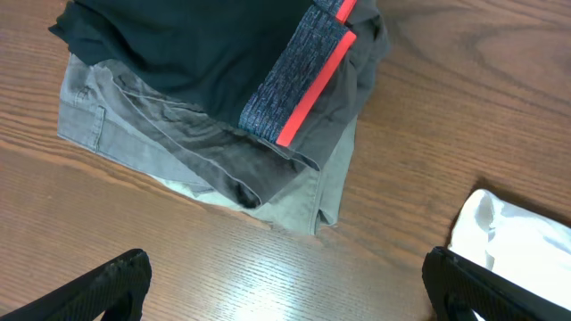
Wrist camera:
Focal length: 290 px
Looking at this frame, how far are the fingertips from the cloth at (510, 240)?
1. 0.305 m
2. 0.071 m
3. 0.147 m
1
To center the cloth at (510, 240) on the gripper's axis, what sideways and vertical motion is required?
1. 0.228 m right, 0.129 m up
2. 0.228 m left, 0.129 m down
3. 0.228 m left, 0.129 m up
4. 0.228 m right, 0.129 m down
4
